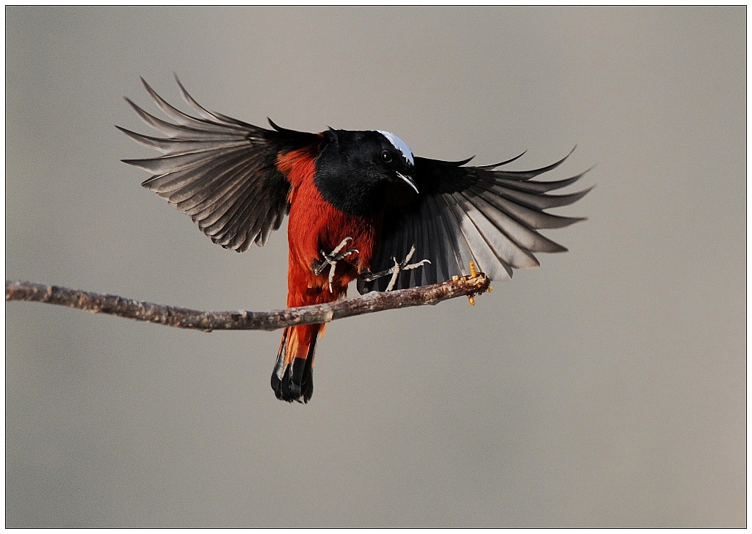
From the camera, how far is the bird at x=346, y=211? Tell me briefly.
Close to 550 millimeters.
